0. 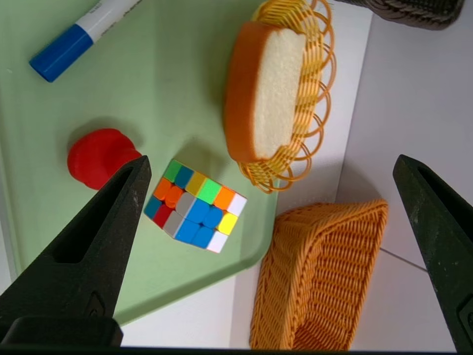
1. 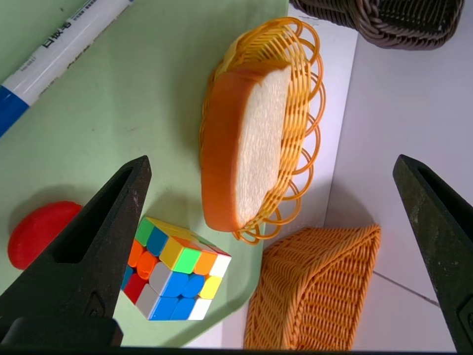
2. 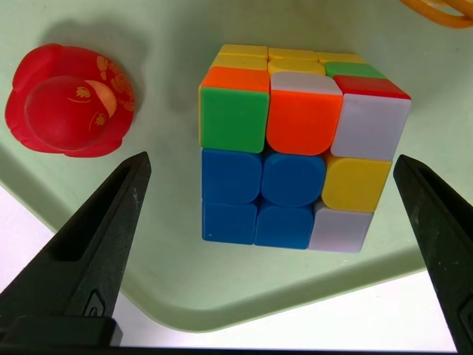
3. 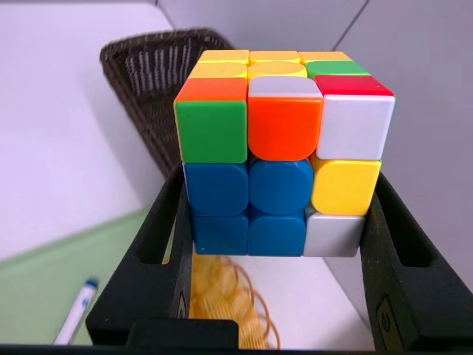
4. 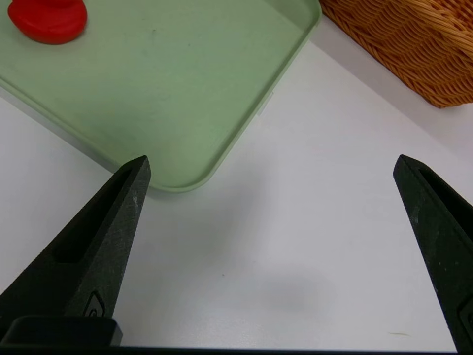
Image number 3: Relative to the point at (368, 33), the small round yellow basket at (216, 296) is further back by 5.2 centimetres.
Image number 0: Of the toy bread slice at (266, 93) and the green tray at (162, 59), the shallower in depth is the toy bread slice.
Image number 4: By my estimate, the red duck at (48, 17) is 21.8 centimetres from the camera.
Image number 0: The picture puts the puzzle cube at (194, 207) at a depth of 25.3 centimetres.
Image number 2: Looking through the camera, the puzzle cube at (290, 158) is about 9.1 centimetres away.
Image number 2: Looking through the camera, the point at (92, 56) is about 12.0 centimetres away.
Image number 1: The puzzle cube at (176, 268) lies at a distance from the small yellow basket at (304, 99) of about 17.7 centimetres.
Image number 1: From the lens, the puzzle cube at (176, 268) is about 21.6 centimetres away.
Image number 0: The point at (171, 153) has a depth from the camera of 28.9 centimetres.
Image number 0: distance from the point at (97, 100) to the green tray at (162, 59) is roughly 6.1 centimetres
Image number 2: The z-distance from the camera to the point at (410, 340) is 22.9 centimetres.
